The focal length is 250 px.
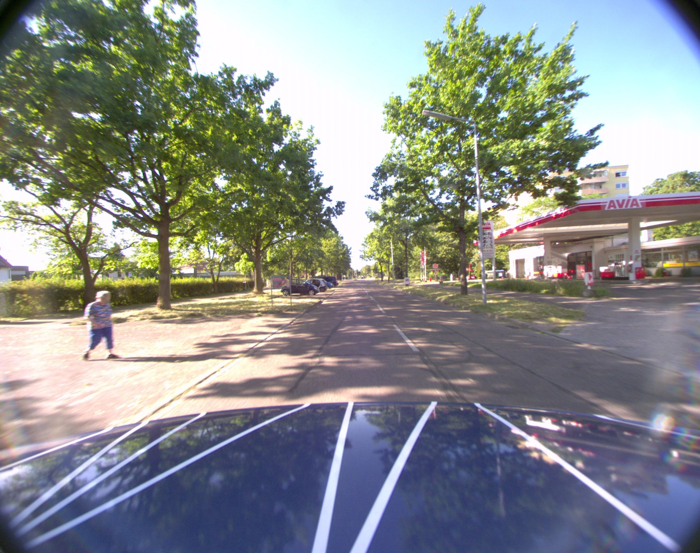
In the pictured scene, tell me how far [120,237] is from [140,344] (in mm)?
13382

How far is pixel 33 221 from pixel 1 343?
11811 mm

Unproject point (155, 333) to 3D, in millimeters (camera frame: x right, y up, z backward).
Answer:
(-6782, -1862, -8503)

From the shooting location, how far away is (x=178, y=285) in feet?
76.7

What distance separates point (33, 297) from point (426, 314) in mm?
19972

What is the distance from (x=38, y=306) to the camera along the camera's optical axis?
1349 centimetres

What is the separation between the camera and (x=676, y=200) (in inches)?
554

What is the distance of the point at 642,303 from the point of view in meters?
10.1

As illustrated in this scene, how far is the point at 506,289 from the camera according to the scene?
18952 mm

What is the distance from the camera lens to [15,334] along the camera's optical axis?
29.1 ft

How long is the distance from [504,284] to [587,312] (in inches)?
432

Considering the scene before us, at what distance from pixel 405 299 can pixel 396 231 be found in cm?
1281

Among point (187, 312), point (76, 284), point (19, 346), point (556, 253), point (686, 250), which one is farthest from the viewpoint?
point (556, 253)

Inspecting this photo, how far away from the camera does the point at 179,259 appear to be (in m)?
22.3

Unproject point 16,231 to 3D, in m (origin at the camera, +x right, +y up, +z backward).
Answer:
(-18.55, 2.64, -13.61)

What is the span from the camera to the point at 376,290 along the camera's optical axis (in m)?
26.3

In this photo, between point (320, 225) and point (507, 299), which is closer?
point (507, 299)

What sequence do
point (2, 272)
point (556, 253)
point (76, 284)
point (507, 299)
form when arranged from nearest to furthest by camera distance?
point (507, 299) < point (76, 284) < point (556, 253) < point (2, 272)

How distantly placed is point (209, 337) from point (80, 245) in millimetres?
15208

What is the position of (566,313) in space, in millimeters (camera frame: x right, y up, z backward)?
(7647, -1225, -8713)

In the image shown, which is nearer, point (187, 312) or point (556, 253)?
point (187, 312)

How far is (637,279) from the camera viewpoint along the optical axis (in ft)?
57.4

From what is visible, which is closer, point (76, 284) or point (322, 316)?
point (322, 316)
